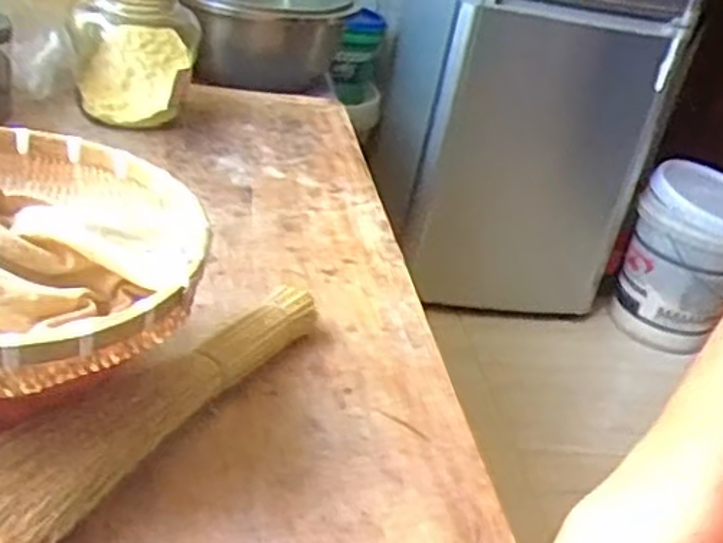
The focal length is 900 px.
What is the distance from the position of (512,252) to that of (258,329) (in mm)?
1696

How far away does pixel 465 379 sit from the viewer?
2.136 metres

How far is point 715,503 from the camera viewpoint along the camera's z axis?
0.243 meters

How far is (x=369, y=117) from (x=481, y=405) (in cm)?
95.0

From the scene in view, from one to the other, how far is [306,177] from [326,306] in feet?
0.796

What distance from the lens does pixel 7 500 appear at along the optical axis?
1.368ft

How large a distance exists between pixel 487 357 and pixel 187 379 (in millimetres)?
1740

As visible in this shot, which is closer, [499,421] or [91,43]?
[91,43]

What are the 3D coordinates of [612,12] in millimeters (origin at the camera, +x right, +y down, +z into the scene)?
(559, -577, 1983)

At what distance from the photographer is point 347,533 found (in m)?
0.491

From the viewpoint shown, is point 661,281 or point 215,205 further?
point 661,281

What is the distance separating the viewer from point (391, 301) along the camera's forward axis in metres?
0.707

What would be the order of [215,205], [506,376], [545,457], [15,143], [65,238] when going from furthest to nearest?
[506,376] > [545,457] > [215,205] > [15,143] > [65,238]

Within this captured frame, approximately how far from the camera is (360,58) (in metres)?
2.406

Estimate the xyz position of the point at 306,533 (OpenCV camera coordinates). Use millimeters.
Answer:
(-30, 141, 484)

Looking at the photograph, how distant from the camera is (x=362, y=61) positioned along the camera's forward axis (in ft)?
7.945

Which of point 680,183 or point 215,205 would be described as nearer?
point 215,205

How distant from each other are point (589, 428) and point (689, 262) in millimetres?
501

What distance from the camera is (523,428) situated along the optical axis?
78.43 inches

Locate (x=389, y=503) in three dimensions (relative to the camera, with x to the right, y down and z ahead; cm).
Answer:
(1.6, 13.3, 51.6)

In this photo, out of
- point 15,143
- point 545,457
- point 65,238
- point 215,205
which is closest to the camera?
point 65,238

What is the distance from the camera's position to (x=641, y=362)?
237.6cm

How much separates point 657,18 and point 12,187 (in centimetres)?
177.2
